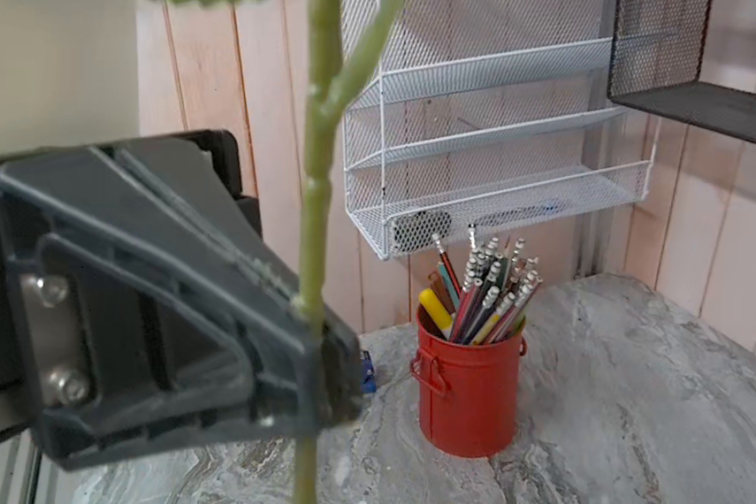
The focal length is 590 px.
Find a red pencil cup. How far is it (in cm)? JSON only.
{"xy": [465, 378], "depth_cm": 51.6}
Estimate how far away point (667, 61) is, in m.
0.60
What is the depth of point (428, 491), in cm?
51.6
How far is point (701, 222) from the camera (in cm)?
67.8
